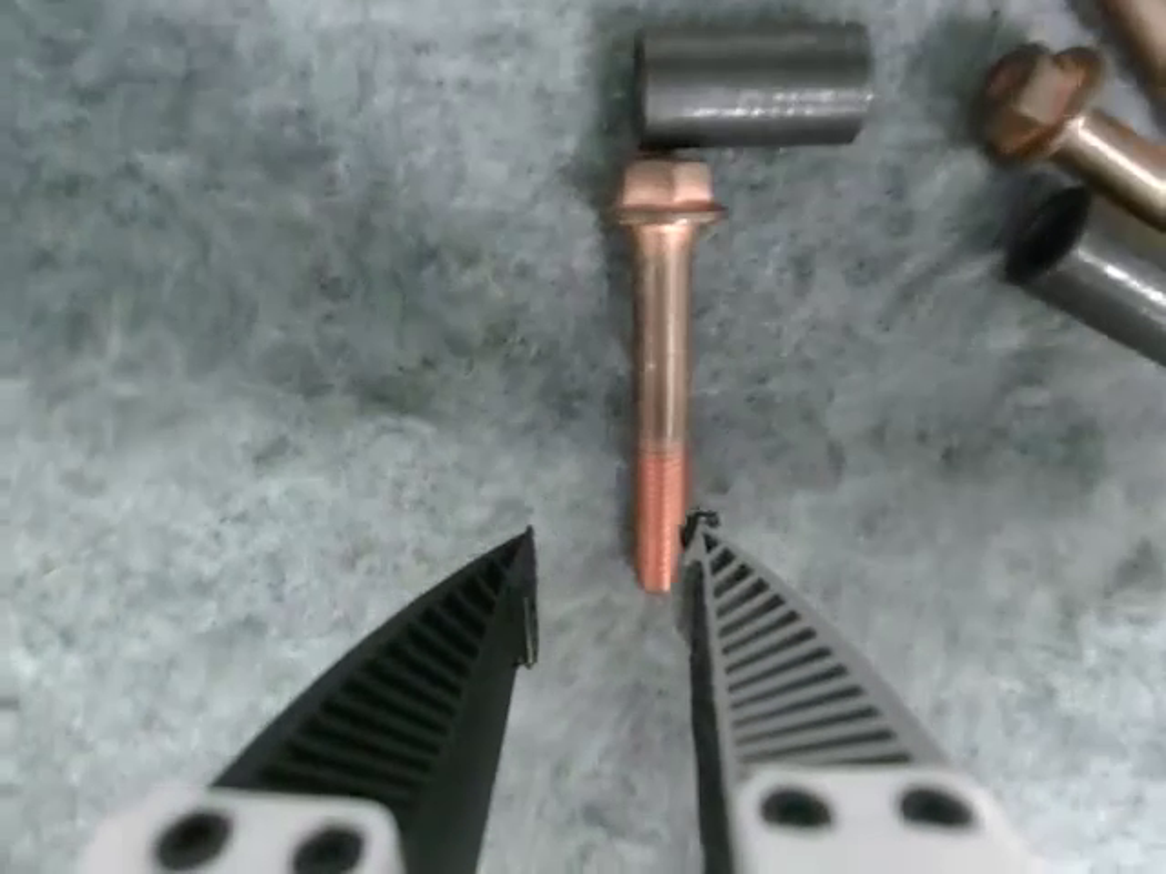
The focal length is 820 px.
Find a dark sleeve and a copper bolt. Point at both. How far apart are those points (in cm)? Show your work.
Dark sleeve: pixel (751, 82), depth ≈ 12.1 cm
Copper bolt: pixel (660, 365), depth ≈ 13.4 cm
Difference across the image ≈ 4.2 cm
Depth difference = 13.4 - 12.1 = 1.3 cm
Total distance = √(difference across the image² + depth difference²) = √(4.2² + 1.3²) = 4.4 cm
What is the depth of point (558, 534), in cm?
14.9
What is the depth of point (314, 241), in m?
0.135
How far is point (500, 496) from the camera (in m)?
0.147
